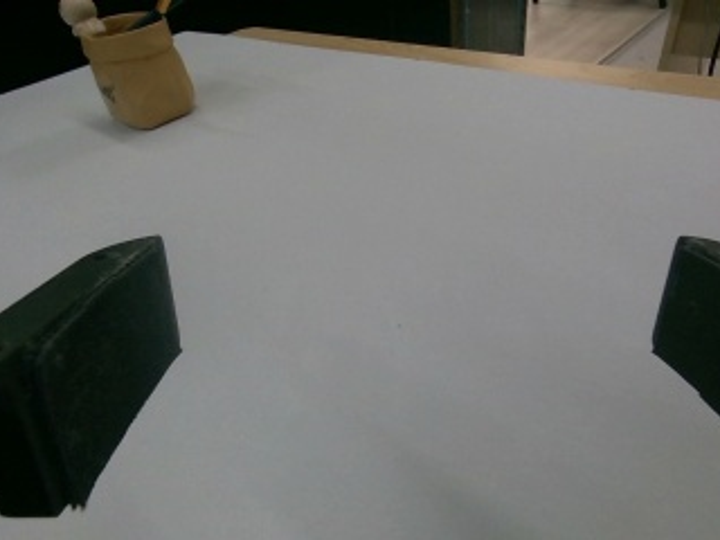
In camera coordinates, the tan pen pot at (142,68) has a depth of 40.0 centimeters.
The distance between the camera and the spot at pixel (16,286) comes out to 27.4 centimeters.
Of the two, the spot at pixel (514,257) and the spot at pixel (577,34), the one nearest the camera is the spot at pixel (514,257).
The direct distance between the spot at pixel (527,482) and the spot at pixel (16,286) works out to 27.5 centimeters.
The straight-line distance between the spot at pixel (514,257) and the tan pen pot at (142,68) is 33.8 centimeters.
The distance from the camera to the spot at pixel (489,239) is 24.4 centimeters.
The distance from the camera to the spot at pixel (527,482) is 14.9 centimeters.
